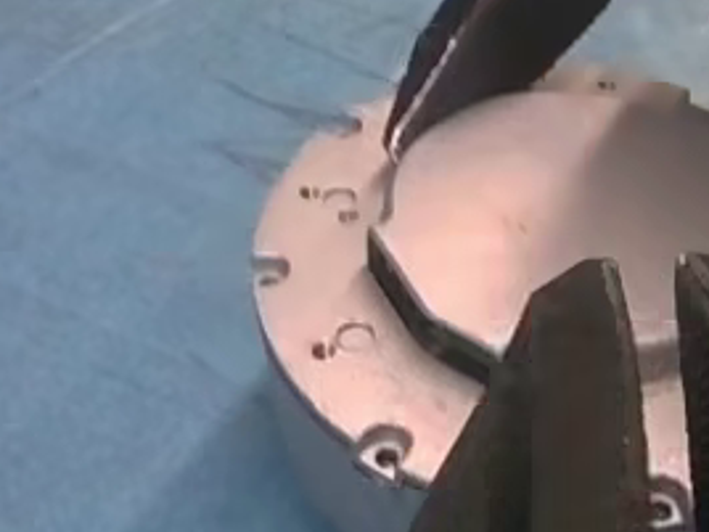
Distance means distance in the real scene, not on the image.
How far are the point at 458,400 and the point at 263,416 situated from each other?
5.3 centimetres

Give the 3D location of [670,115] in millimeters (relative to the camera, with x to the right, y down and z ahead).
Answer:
(52, -25, 164)

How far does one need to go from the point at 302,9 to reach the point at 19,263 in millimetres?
101

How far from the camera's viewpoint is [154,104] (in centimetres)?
24.5

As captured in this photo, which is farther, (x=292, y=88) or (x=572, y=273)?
(x=292, y=88)

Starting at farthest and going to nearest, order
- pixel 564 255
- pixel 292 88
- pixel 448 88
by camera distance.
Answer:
pixel 292 88
pixel 448 88
pixel 564 255

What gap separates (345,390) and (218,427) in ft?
0.157

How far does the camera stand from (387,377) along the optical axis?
13.8 cm

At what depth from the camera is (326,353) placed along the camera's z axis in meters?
0.141

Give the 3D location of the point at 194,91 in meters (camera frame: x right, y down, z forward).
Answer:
(-0.036, -0.041, 0.247)

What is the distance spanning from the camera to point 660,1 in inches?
10.37

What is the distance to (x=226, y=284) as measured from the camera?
0.201 metres

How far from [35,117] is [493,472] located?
0.198m

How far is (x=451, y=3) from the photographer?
16.7cm

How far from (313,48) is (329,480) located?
0.455 ft

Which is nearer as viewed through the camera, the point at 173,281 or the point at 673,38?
the point at 173,281

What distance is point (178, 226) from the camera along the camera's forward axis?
0.214 m

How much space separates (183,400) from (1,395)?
31 mm

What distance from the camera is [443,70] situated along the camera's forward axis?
0.539ft

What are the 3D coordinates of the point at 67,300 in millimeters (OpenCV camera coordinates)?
(-52, 6, 202)

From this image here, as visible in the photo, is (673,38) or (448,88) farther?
(673,38)

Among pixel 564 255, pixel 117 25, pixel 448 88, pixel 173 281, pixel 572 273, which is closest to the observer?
pixel 572 273

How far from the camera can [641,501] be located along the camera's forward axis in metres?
0.065
